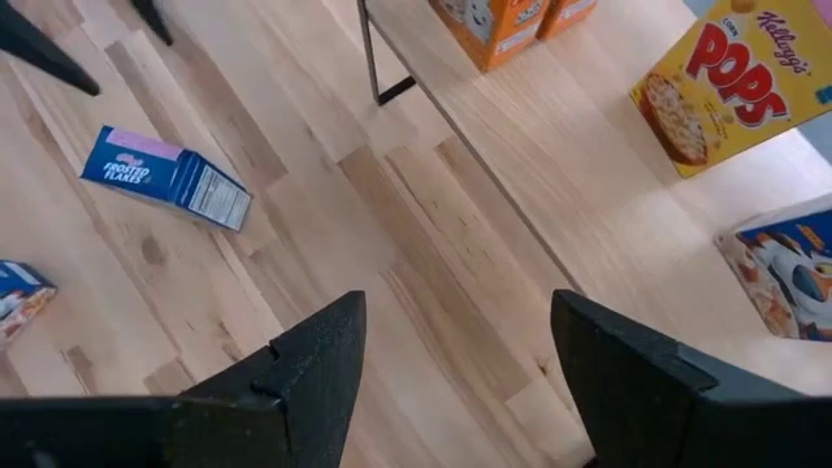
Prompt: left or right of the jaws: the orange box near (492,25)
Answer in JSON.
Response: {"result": "right"}

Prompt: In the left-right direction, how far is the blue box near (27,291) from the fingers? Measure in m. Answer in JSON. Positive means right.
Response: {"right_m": -0.364}

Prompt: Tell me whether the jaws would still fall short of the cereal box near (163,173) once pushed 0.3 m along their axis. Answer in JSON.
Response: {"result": false}

